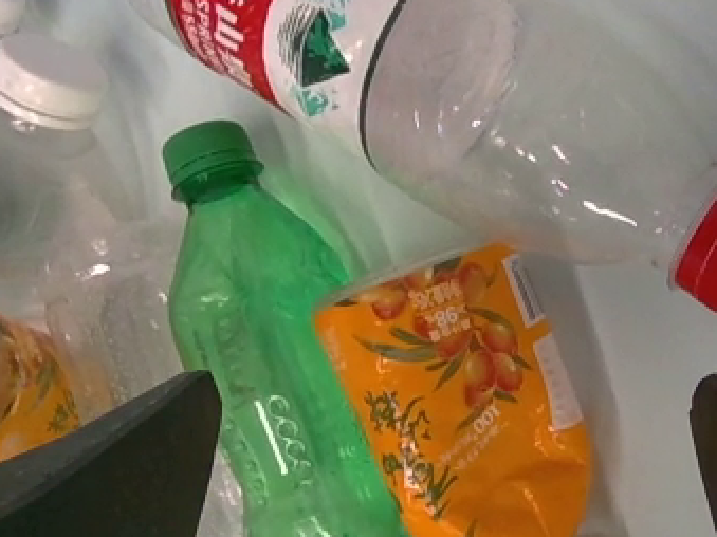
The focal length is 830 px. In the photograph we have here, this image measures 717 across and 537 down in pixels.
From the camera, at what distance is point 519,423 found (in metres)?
0.213

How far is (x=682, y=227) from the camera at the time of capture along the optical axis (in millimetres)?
174

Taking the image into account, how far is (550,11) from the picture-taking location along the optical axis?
0.649ft

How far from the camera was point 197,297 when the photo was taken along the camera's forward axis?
266 mm

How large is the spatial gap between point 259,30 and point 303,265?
7.5 centimetres

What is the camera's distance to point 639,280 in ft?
0.732

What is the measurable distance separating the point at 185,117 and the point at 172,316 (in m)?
0.099

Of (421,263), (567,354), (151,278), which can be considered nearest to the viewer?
(421,263)

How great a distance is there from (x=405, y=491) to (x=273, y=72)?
115 millimetres

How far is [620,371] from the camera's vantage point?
0.230 meters

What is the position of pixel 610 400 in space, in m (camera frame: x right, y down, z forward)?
(0.073, 0.039, 0.233)

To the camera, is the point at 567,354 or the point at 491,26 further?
the point at 567,354

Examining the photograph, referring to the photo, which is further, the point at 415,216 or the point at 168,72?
the point at 168,72

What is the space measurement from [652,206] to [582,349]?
71 mm

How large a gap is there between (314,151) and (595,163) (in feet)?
0.434

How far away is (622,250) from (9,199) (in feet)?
0.767

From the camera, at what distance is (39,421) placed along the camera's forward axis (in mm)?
292

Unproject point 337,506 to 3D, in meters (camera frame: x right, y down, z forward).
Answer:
(-0.006, 0.072, 0.249)

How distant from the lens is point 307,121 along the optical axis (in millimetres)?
229

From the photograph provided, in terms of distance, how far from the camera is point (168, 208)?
35.0cm

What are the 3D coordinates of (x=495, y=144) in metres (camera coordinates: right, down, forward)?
(0.032, -0.029, 0.190)

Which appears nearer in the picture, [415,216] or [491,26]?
[491,26]

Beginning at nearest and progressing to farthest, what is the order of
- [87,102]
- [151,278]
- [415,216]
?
[415,216] → [151,278] → [87,102]
